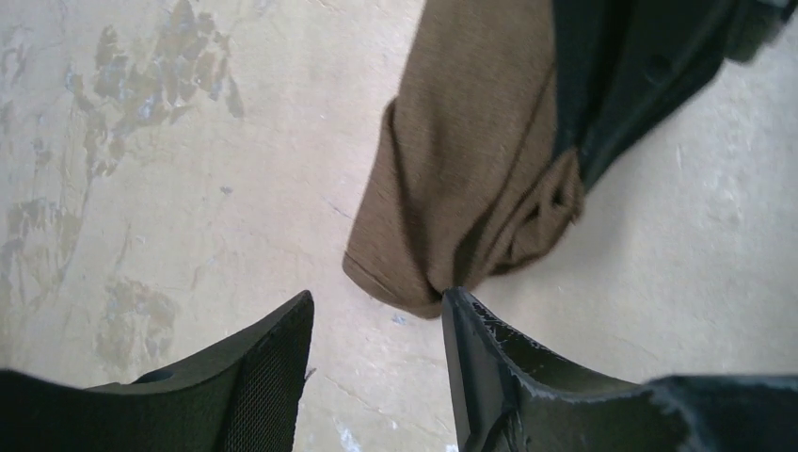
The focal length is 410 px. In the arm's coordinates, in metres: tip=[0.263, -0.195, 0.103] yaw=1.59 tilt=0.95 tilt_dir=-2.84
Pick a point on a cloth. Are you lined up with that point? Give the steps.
Cloth: at (472, 202)
Spot straight below the gripper: (433, 286)
Offset right in the image ~ 0.017 m
Offset up in the image ~ 0.045 m
Image right, in the arm's axes = (cos(yaw), sin(yaw)) = (cos(1.59), sin(1.59)) = (-0.019, 1.000)
Image up, in the arm's axes = (-sin(yaw), cos(yaw)) = (-1.000, -0.019)
Move = offset right * image right + offset up * image up = 0.017 * (-0.019, 1.000) + 0.045 * (-1.000, -0.019) = (-0.045, 0.016) m
New position = tip + move = (0.263, -0.195) + (-0.045, 0.016) = (0.218, -0.179) m
Distance to move = sqrt((-0.045)**2 + 0.016**2) = 0.048 m
Lined up (within 0.02 m)? 0.048 >= 0.02, so no
